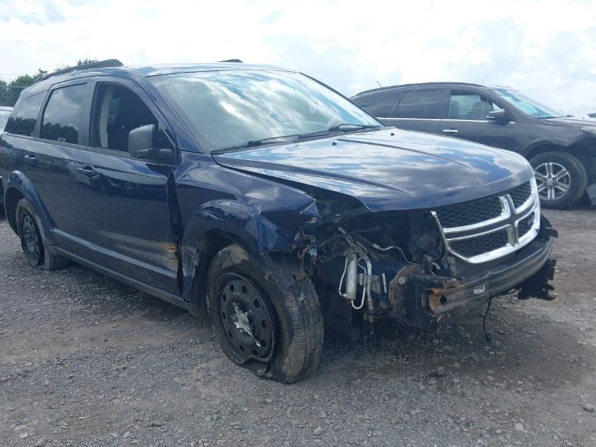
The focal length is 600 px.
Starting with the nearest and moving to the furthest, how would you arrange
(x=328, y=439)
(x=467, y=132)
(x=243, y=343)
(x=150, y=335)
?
(x=328, y=439) < (x=243, y=343) < (x=150, y=335) < (x=467, y=132)

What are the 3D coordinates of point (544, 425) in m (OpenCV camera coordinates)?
(1.24, 1.02, 3.04)

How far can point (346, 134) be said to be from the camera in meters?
4.41

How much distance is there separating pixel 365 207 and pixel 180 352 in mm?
1829

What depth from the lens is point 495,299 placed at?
4.65 m

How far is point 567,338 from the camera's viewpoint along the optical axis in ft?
13.2

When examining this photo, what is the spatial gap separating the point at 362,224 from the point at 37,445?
208cm

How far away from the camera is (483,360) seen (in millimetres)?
3745

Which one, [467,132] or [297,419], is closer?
[297,419]

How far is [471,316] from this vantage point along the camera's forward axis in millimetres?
4359

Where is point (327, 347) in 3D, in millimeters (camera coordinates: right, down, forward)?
(194, 829, 3976)

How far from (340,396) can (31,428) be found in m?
1.71

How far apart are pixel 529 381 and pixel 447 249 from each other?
1.01 metres

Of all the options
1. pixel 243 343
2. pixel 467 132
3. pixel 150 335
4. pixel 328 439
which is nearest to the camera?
pixel 328 439

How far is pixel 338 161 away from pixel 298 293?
0.83 m

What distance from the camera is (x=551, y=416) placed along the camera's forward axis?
3.12 metres

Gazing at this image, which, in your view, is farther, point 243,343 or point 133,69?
point 133,69

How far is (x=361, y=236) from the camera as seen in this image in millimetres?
3305

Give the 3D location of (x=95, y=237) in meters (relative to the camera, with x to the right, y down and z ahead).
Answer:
(-1.64, 0.11, 4.82)

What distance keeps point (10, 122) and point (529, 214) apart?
17.4 feet

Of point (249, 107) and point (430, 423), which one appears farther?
point (249, 107)

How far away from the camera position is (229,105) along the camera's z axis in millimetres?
4186

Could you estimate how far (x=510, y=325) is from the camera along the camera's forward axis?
4227 millimetres
